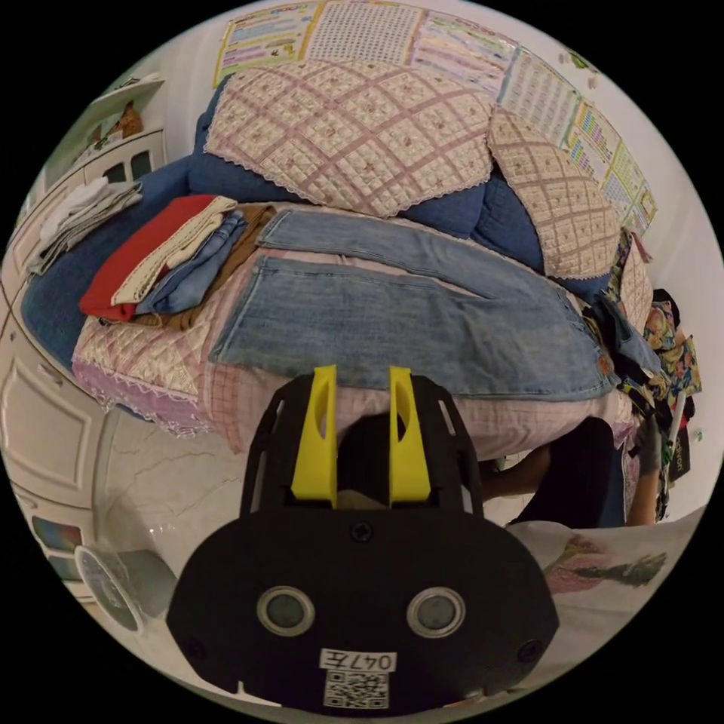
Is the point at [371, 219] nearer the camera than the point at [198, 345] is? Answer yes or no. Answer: no
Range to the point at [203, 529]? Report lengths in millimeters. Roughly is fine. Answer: 750 mm
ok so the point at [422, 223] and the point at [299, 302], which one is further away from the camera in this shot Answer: the point at [422, 223]
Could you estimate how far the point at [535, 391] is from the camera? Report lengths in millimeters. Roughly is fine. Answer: 456 mm
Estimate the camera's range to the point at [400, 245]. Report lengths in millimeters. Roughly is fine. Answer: 648 mm
